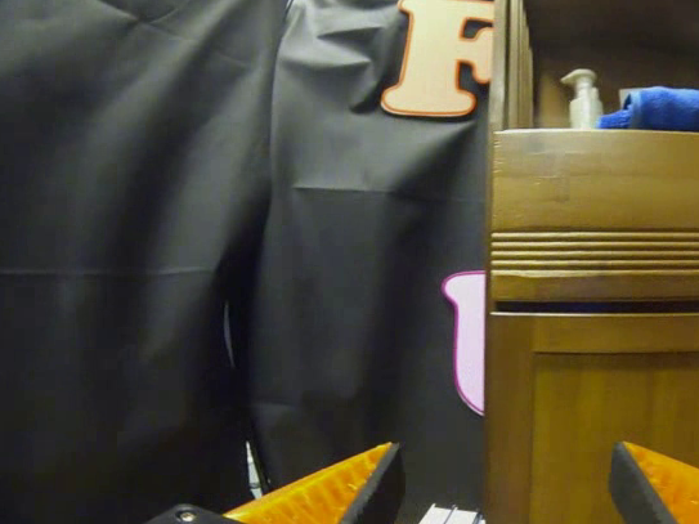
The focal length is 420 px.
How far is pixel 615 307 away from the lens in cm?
23.2

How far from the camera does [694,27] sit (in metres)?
0.410

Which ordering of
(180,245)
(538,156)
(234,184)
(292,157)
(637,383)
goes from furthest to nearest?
1. (292,157)
2. (234,184)
3. (180,245)
4. (538,156)
5. (637,383)

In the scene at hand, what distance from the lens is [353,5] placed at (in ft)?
2.463

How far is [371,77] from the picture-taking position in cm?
71.1

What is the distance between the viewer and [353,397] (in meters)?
0.628

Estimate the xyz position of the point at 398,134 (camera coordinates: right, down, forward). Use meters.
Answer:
(0.073, -0.247, 0.676)

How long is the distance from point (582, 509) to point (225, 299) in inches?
20.00

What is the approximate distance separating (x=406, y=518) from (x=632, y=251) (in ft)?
2.347

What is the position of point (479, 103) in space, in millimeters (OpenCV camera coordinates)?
(214, -327, 667)

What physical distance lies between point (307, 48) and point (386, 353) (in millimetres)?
655

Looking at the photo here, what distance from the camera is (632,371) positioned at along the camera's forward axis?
221 millimetres

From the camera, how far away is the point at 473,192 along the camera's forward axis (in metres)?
0.639

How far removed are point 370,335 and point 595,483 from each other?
43.3 centimetres

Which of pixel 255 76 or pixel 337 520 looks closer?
pixel 337 520

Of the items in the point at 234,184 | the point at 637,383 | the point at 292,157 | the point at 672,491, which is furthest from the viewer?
the point at 292,157

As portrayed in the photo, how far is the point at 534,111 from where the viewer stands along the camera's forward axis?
64.1 cm

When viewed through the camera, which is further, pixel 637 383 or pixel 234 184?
pixel 234 184

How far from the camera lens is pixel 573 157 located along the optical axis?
0.825ft

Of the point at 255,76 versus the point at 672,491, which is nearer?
the point at 672,491

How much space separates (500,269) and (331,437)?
49.5 cm

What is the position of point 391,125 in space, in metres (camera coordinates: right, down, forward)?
(0.061, -0.269, 0.686)

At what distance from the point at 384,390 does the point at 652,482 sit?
0.581 m
